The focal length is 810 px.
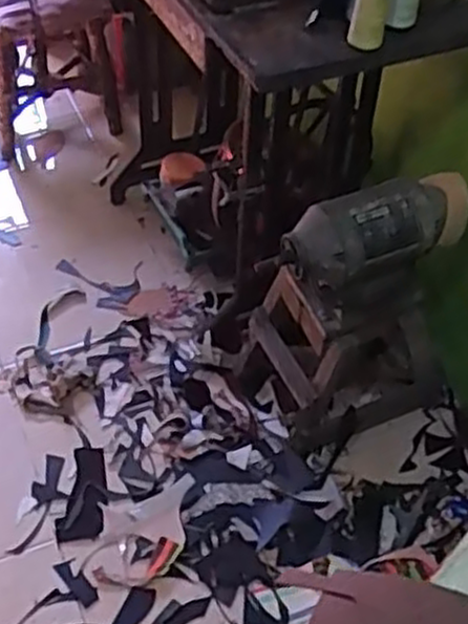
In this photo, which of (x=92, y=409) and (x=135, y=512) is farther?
(x=92, y=409)

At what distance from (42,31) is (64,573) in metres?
1.443

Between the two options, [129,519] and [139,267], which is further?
[139,267]

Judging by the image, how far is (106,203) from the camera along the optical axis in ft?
6.711

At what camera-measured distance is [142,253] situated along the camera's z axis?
1933mm

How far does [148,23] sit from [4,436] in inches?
44.68

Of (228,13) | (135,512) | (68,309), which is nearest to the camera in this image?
(228,13)

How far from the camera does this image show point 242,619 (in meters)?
1.311

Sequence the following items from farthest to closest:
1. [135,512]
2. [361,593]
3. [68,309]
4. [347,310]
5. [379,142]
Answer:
[68,309] > [379,142] > [135,512] > [347,310] > [361,593]

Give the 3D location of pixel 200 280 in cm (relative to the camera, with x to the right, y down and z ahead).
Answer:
(-7.4, -7.0, 180.7)

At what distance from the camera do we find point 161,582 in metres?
1.339

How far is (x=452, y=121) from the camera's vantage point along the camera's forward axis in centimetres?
148.0

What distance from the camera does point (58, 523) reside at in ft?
4.618

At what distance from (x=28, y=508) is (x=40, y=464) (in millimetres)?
89

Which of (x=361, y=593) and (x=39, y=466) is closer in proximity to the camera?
(x=361, y=593)

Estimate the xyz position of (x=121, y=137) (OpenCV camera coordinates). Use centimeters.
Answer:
(-31.1, -48.1, 222.7)

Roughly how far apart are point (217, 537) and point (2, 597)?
1.202 feet

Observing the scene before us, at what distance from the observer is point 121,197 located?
2.044m

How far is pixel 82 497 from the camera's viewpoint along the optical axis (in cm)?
144.3

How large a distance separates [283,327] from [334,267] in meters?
0.329

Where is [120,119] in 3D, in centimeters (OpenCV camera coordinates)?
(-33.0, -55.8, 233.5)

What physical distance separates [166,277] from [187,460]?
0.500 metres

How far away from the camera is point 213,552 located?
1375 millimetres
